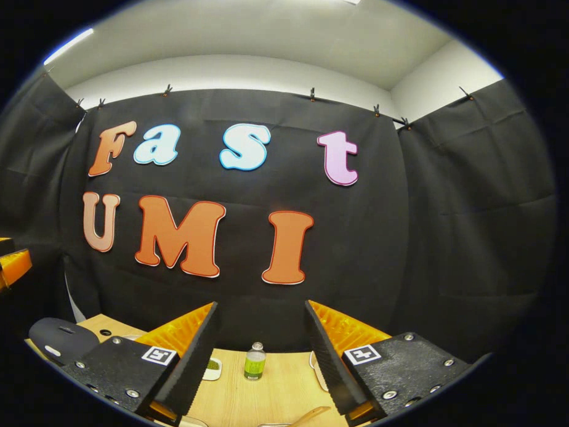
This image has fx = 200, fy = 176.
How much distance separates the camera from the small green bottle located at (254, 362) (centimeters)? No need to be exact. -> Approximately 40 cm.
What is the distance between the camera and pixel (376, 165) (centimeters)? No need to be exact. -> Approximately 88 cm.
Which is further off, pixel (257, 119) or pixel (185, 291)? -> Pixel (257, 119) is further away.
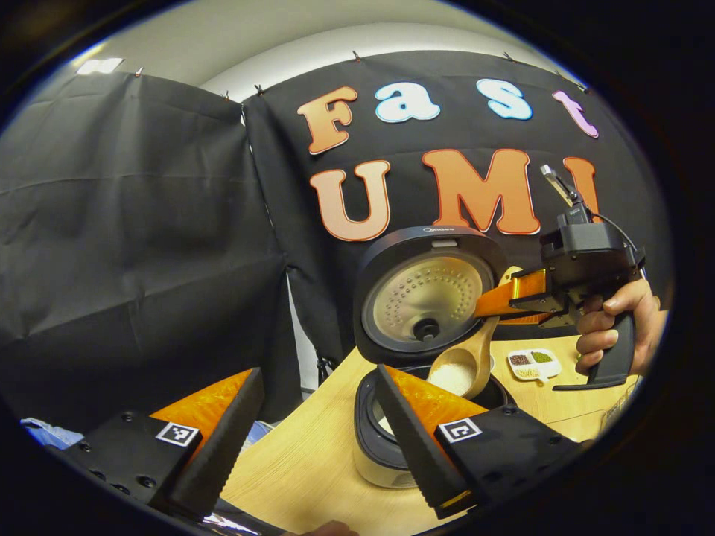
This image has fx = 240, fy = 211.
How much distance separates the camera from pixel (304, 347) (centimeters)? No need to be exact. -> Approximately 115 cm.
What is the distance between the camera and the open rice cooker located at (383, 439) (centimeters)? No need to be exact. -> Approximately 22 cm.
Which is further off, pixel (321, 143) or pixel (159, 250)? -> Pixel (321, 143) is further away.
